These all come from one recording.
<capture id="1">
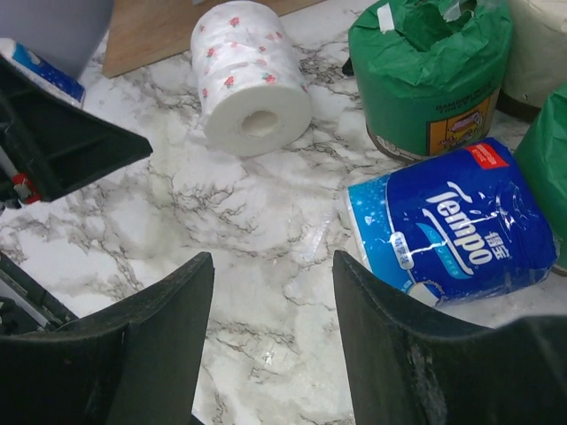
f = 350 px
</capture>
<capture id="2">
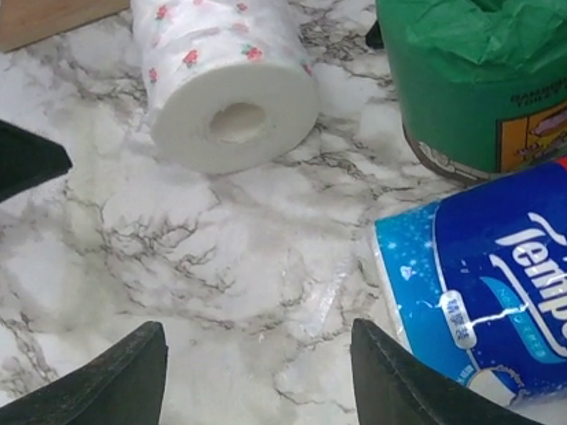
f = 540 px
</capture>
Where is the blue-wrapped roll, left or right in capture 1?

right

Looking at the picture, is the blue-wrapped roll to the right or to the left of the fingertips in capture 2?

right

